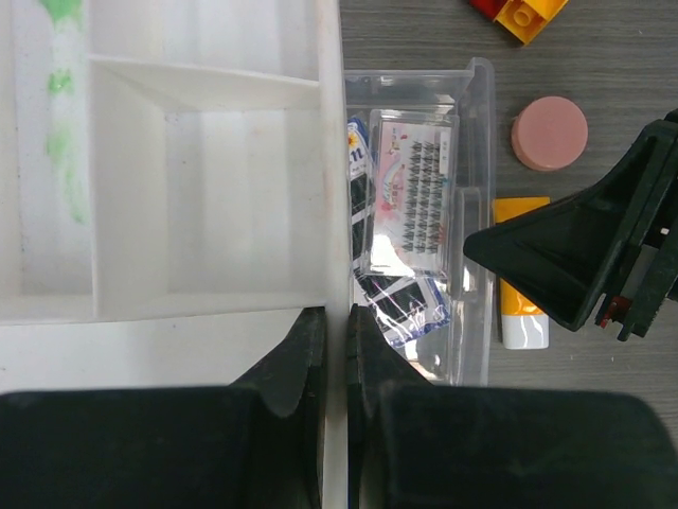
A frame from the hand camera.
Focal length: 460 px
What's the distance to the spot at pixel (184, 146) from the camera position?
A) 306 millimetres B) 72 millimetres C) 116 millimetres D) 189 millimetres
D
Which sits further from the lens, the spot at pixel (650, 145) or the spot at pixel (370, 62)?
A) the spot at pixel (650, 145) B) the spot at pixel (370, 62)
B
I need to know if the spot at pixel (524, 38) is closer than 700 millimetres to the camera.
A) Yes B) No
A
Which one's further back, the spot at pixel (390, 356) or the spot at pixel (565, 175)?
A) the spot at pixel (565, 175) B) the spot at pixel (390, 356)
A
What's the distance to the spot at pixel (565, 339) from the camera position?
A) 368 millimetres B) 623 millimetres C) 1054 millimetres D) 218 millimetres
A
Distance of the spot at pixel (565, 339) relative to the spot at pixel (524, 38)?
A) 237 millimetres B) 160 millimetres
A
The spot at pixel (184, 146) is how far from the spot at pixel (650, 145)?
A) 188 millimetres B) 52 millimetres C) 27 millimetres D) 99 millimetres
A
